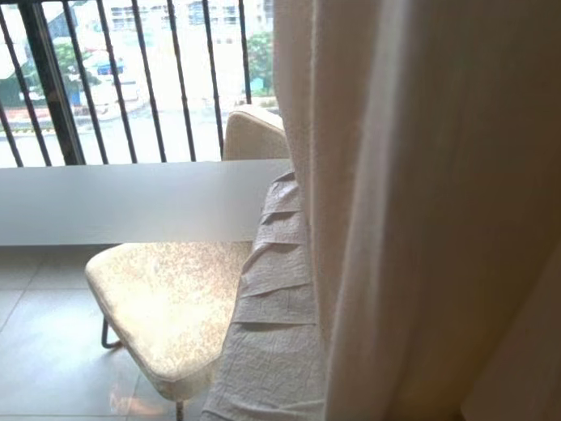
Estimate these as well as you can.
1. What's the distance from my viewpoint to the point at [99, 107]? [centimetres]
approx. 182.8 cm
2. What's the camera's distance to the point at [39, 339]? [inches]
approx. 69.7 in
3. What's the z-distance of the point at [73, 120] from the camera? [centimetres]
approx. 187.1 cm
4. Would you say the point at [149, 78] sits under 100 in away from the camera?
yes
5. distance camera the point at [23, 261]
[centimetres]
approx. 203.4 cm
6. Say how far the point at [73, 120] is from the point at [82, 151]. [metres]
approx. 0.121 m
